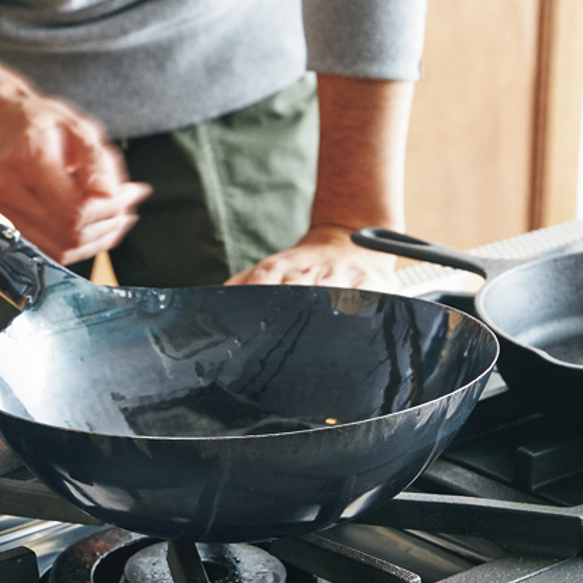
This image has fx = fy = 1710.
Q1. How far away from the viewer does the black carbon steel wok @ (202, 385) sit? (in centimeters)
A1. around 105.0 centimeters

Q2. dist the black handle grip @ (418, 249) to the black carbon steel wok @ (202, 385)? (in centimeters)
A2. around 22.9 centimeters

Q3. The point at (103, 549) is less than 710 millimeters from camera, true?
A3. nope

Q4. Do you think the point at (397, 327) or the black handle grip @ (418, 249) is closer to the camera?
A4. the point at (397, 327)

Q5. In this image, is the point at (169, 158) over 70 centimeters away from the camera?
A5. yep

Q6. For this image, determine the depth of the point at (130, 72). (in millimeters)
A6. around 1578 millimeters

